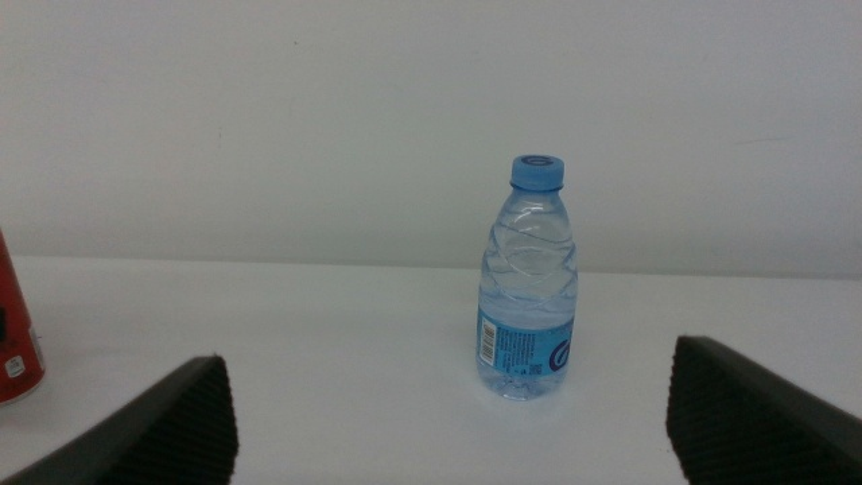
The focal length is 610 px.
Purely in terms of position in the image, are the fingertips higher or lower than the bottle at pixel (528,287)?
The fingertips are lower in the image.
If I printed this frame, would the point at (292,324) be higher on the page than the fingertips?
Yes.
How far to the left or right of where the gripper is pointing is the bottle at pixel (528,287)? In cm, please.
Just about 5.4 centimetres right.
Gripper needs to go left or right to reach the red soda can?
Left.
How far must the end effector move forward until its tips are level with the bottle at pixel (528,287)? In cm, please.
Approx. 23.9 centimetres.
